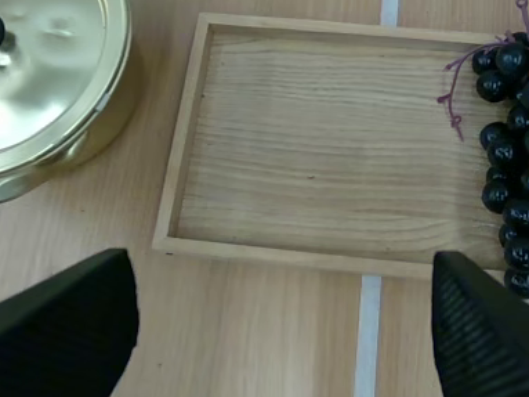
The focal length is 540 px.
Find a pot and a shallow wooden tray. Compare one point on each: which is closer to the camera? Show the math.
Pot: at (18, 69), depth ≈ 30.5 cm
Shallow wooden tray: at (319, 157), depth ≈ 34.9 cm
Depths: 30.5 < 34.9
Closer to the camera: pot
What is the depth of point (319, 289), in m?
0.332
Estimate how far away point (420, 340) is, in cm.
32.0
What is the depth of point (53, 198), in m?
0.357
